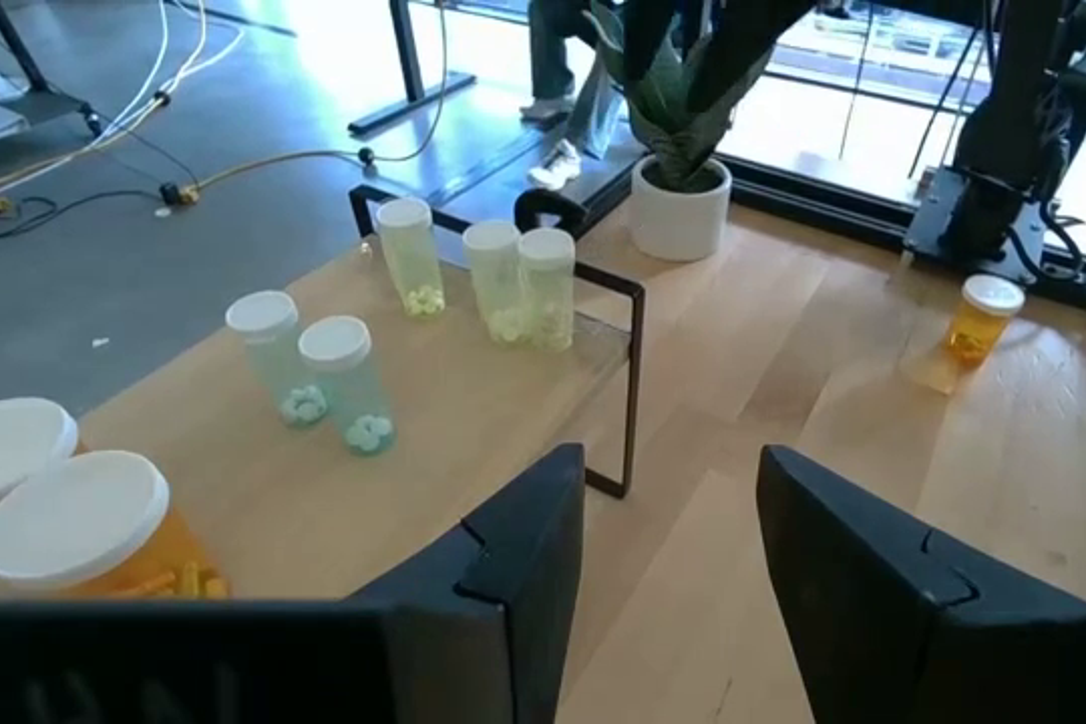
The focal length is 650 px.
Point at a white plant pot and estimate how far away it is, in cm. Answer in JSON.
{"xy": [676, 220], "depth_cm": 64.6}
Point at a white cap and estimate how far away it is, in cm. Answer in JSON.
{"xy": [77, 519], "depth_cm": 19.3}
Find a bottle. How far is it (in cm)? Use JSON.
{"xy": [336, 338], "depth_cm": 26.1}
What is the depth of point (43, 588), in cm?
18.2
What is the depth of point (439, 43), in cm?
335.1
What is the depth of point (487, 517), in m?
0.077
